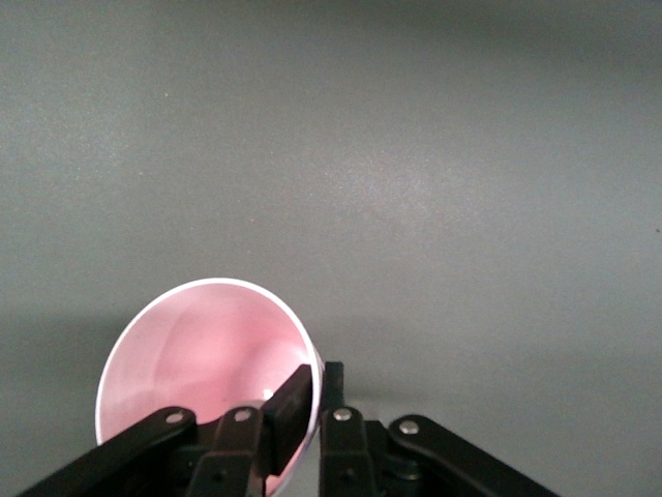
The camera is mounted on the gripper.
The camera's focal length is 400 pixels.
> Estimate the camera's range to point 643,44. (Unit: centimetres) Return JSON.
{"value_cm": 26.7}
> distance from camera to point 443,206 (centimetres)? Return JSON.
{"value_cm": 24.9}
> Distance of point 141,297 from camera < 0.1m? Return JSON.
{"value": false}
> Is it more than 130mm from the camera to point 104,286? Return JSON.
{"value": true}
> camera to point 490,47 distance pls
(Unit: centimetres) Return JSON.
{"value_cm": 25.4}
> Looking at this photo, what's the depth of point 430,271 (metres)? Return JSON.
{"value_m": 0.247}
